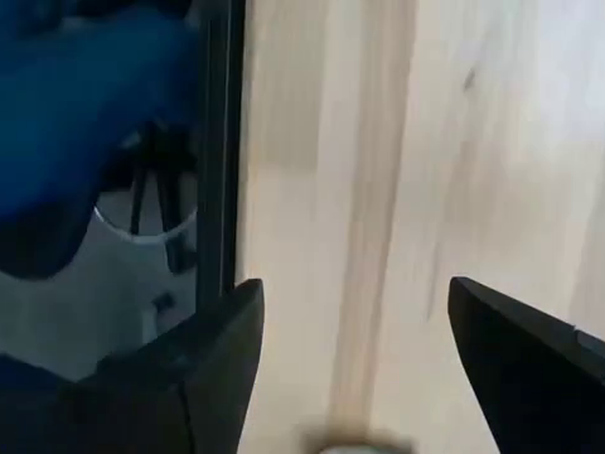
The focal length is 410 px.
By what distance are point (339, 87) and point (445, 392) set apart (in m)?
0.182

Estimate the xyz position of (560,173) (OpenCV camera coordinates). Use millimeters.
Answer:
(123, -26, 190)

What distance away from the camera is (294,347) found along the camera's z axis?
0.865ft

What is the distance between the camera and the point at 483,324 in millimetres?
87

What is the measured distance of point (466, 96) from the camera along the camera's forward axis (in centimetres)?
19.9

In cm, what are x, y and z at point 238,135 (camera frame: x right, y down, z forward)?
(-3.9, -5.6, 25.1)

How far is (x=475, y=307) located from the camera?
0.090 metres

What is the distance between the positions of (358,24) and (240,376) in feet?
0.633

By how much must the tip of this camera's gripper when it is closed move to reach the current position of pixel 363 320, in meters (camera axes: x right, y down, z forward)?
(0.022, 0.037, 0.133)

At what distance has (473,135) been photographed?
20.1 centimetres

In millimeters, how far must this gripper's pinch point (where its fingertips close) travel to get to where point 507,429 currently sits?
45

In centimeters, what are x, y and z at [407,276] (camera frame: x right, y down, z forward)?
(5.9, 2.8, 22.7)

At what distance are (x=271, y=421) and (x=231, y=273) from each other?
0.353 ft

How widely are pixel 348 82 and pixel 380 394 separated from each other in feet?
0.601

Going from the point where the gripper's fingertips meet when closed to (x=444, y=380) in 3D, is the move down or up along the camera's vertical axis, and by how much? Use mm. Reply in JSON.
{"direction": "down", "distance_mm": 69}

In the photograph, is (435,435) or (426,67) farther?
(435,435)

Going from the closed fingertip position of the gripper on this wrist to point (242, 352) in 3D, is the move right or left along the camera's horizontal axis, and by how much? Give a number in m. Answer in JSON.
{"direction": "left", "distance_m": 0.027}

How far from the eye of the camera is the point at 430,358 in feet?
0.759

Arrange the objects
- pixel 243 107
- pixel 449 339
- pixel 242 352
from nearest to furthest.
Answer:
pixel 242 352 → pixel 449 339 → pixel 243 107

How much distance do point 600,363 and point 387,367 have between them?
0.635 ft

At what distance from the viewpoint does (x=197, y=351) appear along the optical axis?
0.066 metres

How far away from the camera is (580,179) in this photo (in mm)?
187

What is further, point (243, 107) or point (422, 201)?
point (243, 107)

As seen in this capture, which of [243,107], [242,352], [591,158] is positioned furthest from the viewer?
[243,107]

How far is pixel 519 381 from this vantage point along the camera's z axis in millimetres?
74

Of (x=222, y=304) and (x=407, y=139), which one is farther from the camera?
(x=407, y=139)

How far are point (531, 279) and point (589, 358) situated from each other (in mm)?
160
